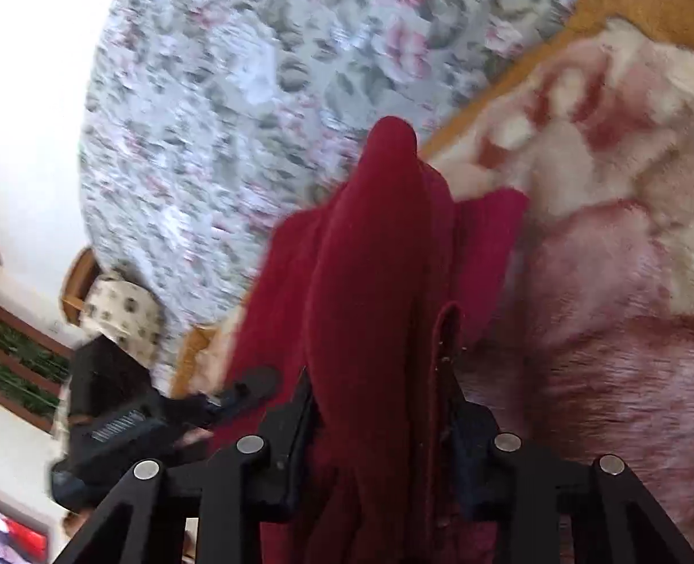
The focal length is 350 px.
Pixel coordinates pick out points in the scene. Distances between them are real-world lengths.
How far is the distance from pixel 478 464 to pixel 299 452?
0.044 metres

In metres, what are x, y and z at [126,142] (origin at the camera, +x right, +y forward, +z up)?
(-0.420, 0.540, 0.261)

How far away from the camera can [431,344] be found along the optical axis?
0.341ft

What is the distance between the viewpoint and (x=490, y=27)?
244mm

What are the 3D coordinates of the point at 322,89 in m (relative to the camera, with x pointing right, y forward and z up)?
(-0.030, 0.356, 0.215)

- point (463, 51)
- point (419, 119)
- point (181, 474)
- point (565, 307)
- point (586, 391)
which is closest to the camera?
point (181, 474)

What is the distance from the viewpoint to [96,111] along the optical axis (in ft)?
1.642

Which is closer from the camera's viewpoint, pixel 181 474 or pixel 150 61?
pixel 181 474

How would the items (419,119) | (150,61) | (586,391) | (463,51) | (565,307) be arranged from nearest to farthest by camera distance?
(586,391), (565,307), (463,51), (419,119), (150,61)

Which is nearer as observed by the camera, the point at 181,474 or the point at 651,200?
the point at 181,474

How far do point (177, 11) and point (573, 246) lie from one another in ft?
1.780

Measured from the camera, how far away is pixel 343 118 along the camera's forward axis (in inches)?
14.44

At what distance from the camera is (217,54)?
38.6 cm

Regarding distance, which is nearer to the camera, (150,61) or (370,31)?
(370,31)

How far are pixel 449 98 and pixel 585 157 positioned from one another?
0.680 ft

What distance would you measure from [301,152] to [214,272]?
0.333m

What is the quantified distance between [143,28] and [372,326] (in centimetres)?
57.9

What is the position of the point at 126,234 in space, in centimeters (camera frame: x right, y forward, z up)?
(-53.5, 73.3, 11.5)

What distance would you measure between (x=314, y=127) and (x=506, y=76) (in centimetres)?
22.3

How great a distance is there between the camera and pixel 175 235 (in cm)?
65.2

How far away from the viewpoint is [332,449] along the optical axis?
0.089 m

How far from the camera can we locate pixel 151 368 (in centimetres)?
75.8

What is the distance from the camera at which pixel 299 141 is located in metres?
0.407
